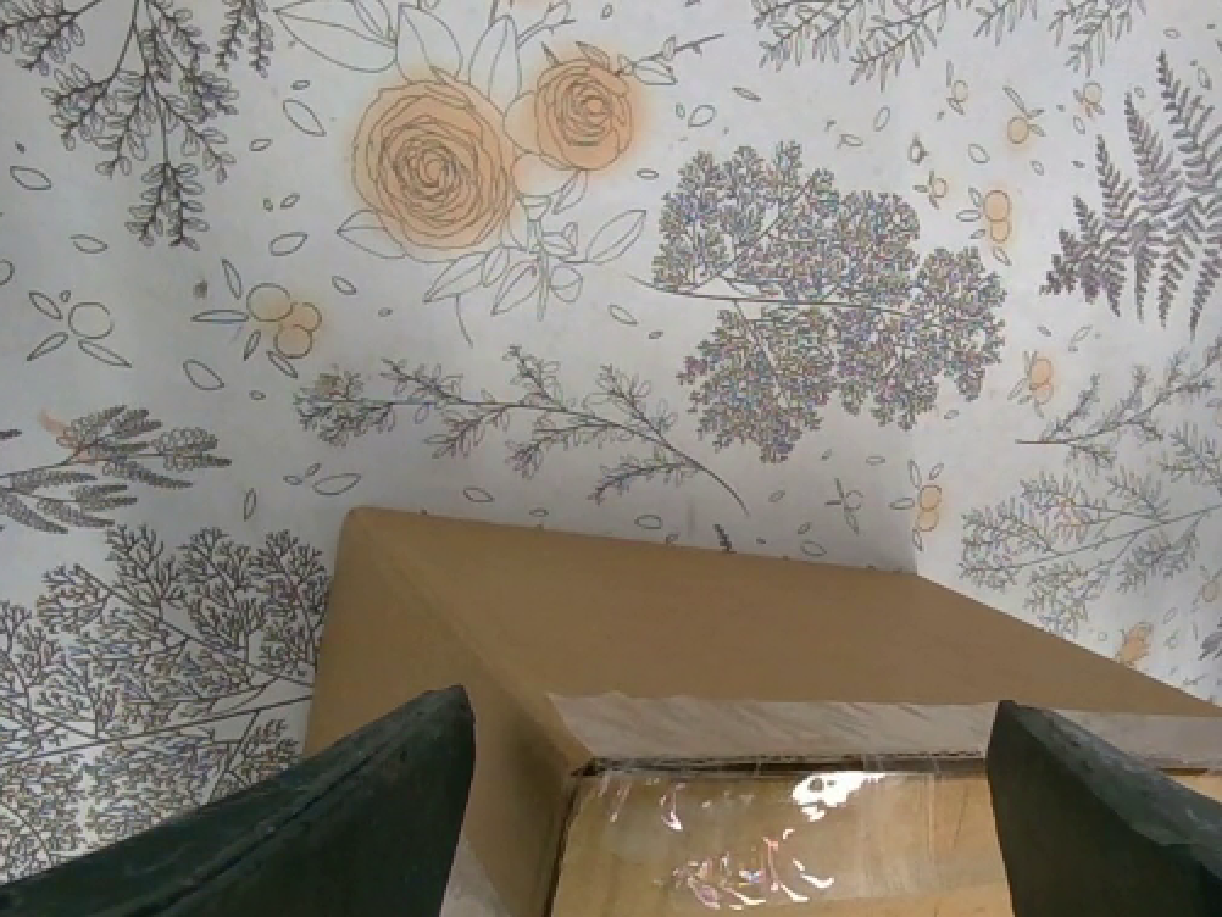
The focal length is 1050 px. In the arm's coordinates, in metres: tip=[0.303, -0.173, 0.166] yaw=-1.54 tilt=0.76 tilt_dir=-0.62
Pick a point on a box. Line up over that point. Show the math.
Box: at (684, 676)
Spot straight below the gripper: (646, 669)
Error right in the picture: about 0.011 m
Error up in the picture: about -0.006 m
Picture right, in the arm's axes = (cos(yaw), sin(yaw)) = (cos(-1.54), sin(-1.54)) = (0.031, -1.000)
Picture up, in the arm's axes = (-sin(yaw), cos(yaw)) = (1.000, 0.031)
Move = error right * picture right + error up * picture up = 0.011 * (0.031, -1.000) + (-0.006) * (1.000, 0.031) = (-0.006, -0.011) m
Goal = tip + move = (0.303, -0.173) + (-0.006, -0.011) = (0.297, -0.184) m
Length of the move = sqrt((-0.006)^2 + (-0.011)^2) = 0.013 m
Already lined up (within 0.02 m)? 0.013 < 0.02, so yes
